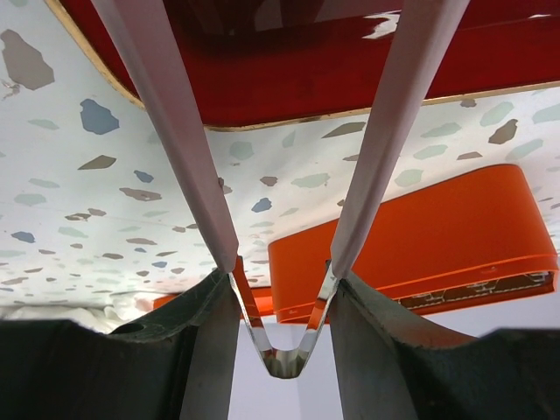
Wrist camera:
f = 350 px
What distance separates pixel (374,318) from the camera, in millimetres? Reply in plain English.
The camera sees pixel (374,318) at a depth of 75mm.

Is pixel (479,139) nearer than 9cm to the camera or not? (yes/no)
no

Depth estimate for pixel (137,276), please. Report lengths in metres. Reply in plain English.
Seen from the camera, pixel (137,276) lies at a depth of 0.318m.

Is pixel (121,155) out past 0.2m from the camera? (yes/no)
no

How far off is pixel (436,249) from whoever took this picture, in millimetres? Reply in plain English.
In camera coordinates, pixel (436,249) has a depth of 194mm.

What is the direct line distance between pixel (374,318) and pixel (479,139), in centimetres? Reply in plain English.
A string stretched from pixel (374,318) to pixel (479,139) would measure 12.8cm.

